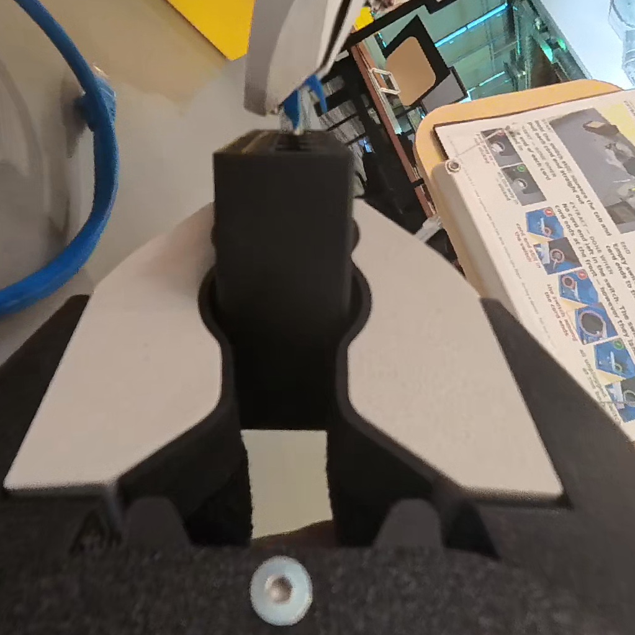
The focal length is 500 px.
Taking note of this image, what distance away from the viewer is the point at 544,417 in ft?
0.251

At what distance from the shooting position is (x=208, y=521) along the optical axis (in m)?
0.182

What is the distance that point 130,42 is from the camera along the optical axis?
0.858 feet

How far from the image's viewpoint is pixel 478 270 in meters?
0.406

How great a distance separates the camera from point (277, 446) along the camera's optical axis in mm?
260

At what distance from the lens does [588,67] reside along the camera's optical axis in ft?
15.660

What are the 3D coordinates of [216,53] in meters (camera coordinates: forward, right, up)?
(0.394, -0.088, 0.229)

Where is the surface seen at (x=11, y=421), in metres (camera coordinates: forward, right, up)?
(0.070, -0.043, -0.014)

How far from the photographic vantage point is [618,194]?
17.30 inches

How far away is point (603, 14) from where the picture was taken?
15.663 feet

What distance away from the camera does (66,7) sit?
216mm

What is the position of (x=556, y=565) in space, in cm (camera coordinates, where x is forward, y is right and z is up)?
(6.2, 2.6, -2.6)
